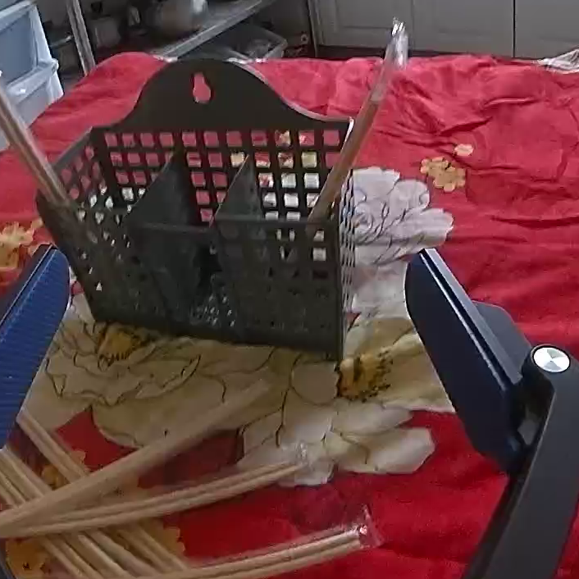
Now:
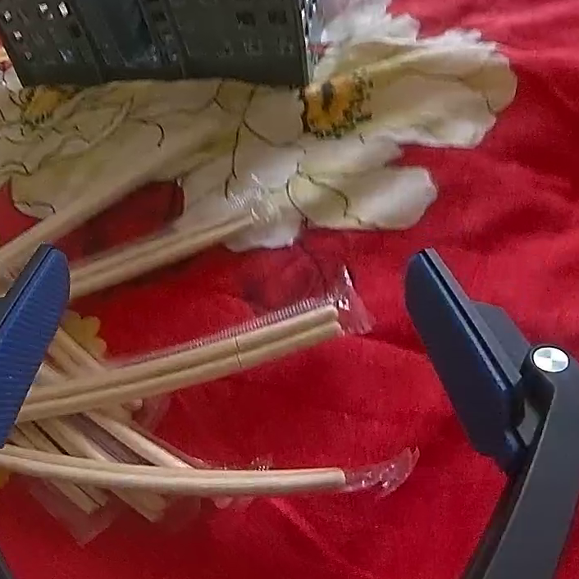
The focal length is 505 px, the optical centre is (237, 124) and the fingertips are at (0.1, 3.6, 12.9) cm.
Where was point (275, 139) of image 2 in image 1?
[315, 400]
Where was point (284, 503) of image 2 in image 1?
out of view
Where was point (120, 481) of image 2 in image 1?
out of view
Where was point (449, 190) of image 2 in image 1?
[443, 446]
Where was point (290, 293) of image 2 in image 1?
[324, 519]
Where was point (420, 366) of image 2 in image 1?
[413, 567]
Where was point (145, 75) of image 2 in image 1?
[209, 336]
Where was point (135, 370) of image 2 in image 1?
[211, 569]
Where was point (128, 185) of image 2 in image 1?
[202, 433]
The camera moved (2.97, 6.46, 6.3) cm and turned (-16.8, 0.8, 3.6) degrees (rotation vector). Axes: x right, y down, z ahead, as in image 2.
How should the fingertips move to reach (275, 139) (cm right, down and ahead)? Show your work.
Match in image 1: (315, 400)
Lens distortion: too large to triangulate
Estimated depth ≈ 21.1 cm
Right of the camera = (x - centre x) × depth / focal length = (275 - 237) × 21.1 / 505 = 1.6 cm
Down from the camera = (y - centre y) × depth / focal length = (139 - 124) × 21.1 / 505 = 0.6 cm
From the fingertips = (right, down, depth) - fingertips = (1.6, 0.6, 21.1) - (0.1, 3.6, 12.9) = (1.5, -3.0, 8.2) cm
Would closing now pinch that exact spot? no
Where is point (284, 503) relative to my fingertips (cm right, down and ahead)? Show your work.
Match in image 1: out of view, so can't triangulate
Estimated depth ≈ 11.0 cm
Right of the camera ≈ 1.3 cm
Down from the camera ≈ 10.4 cm
From the fingertips = (right, down, depth) - fingertips = (1.3, 10.4, 11.0) - (0.1, 3.6, 12.9) = (1.2, 6.8, -1.9) cm
Would closing now pinch that exact spot? no
